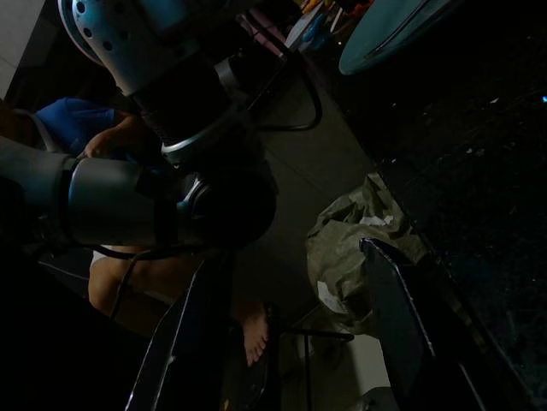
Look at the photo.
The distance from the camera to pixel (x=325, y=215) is 111.1 cm.
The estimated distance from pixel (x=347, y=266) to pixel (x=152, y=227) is 73.0 cm.
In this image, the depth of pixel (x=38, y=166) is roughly 24.5 cm.
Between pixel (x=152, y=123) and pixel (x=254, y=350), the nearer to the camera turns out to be pixel (x=152, y=123).
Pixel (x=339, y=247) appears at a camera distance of 94.2 cm.
